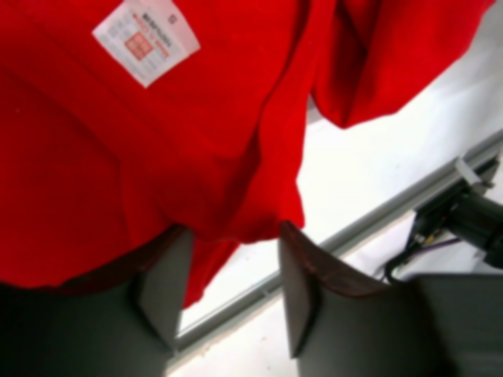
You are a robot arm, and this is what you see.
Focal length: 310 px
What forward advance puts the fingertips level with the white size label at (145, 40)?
Approximately 1.3 inches.

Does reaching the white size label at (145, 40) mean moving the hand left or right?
My answer: left.

